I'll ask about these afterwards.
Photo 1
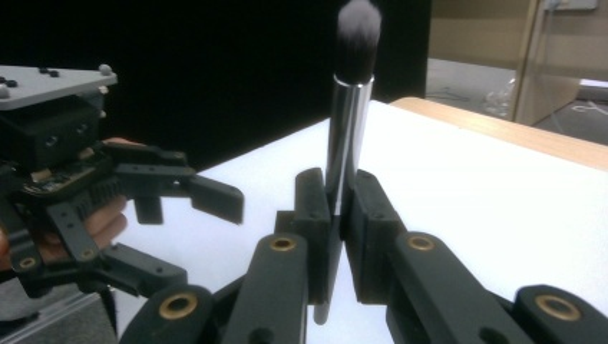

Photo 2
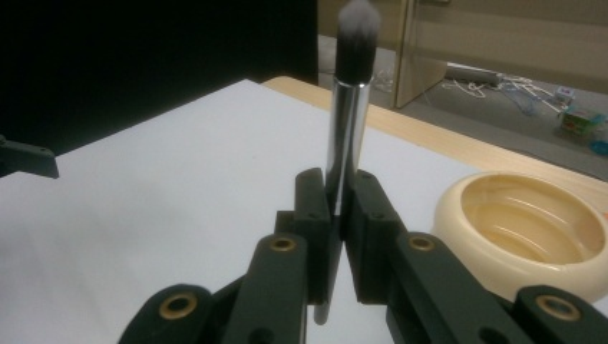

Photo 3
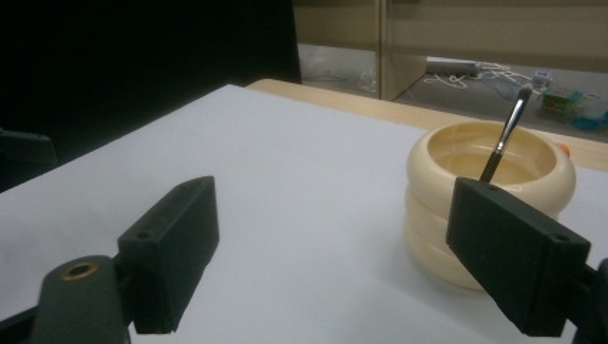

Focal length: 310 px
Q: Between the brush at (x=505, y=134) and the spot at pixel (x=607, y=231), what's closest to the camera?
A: brush at (x=505, y=134)
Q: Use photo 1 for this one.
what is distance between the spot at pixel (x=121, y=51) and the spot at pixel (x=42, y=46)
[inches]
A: 5.7
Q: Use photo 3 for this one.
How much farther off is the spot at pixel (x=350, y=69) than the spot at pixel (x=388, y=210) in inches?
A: 83.1
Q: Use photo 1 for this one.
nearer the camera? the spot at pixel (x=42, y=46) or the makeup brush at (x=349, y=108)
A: makeup brush at (x=349, y=108)
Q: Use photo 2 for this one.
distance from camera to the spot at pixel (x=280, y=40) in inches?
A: 48.4
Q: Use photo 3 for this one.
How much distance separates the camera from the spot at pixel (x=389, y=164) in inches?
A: 14.8
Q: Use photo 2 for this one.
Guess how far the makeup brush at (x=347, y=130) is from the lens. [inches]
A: 3.1
